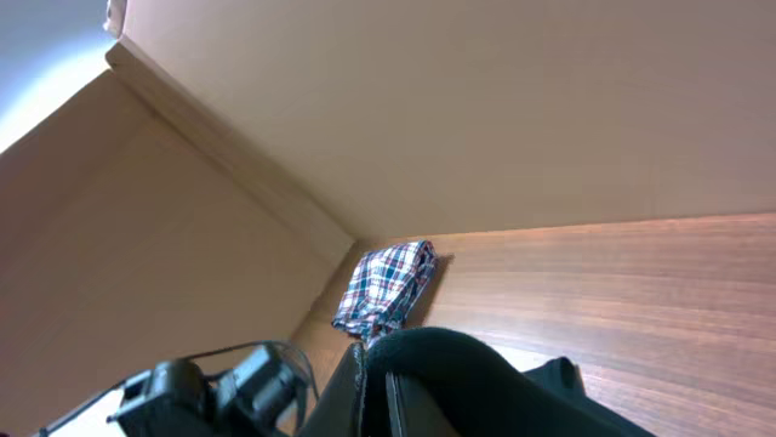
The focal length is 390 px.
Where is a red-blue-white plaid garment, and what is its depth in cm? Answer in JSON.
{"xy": [394, 268], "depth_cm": 81.5}
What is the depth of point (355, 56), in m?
0.59
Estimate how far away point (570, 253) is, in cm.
61.1
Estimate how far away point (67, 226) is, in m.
0.85
